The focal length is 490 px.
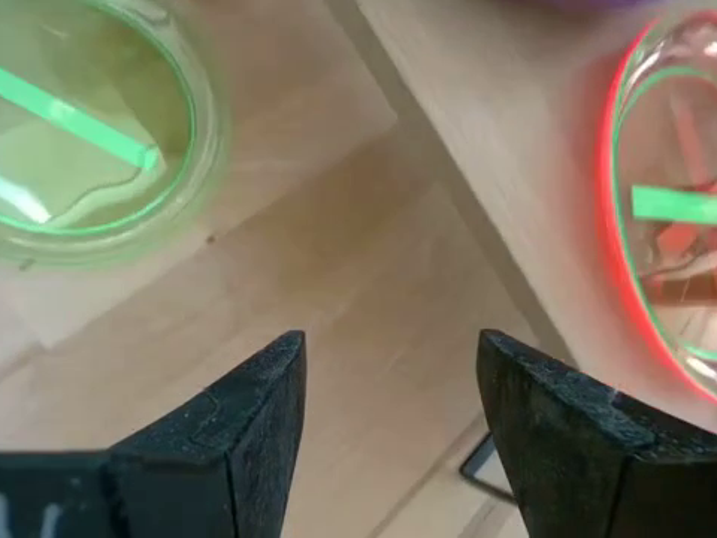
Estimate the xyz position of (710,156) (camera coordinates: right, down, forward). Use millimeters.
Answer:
(151, -48, 207)

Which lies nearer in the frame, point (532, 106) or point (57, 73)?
point (532, 106)

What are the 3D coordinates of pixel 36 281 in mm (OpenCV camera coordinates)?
(-149, 6, 220)

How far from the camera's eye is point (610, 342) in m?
0.173

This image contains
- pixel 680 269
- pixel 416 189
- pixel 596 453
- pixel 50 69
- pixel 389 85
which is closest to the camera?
pixel 596 453

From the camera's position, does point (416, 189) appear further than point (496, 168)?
Yes

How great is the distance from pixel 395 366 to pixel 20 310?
7.79 inches

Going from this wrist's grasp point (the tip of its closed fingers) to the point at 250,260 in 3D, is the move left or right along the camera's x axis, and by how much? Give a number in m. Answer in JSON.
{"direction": "left", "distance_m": 0.068}

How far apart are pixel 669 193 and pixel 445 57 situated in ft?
0.360

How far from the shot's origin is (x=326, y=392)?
0.276 meters

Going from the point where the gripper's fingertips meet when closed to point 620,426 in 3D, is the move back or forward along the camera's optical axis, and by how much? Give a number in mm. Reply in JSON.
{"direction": "back", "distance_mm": 46}

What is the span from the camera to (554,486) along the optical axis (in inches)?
2.95

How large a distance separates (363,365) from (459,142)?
16.9 cm

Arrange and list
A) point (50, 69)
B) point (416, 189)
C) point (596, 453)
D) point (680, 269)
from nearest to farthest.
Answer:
point (596, 453), point (680, 269), point (50, 69), point (416, 189)

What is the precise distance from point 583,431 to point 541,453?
1.5 centimetres

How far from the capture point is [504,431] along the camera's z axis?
9.2cm

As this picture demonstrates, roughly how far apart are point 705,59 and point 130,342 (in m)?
0.290

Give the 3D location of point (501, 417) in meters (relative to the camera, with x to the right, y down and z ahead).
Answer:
(0.028, 0.029, 0.093)

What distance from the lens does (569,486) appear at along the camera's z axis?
7.1 cm

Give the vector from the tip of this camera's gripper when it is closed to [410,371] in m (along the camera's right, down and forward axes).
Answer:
(0.023, 0.043, 0.191)

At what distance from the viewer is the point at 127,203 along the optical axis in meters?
0.241

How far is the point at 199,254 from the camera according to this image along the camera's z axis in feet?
0.831

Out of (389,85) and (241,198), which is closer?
(389,85)

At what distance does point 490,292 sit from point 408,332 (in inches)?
2.81

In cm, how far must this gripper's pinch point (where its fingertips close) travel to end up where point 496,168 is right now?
7.9

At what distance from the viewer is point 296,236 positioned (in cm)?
27.8

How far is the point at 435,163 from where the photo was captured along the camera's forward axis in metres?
0.155
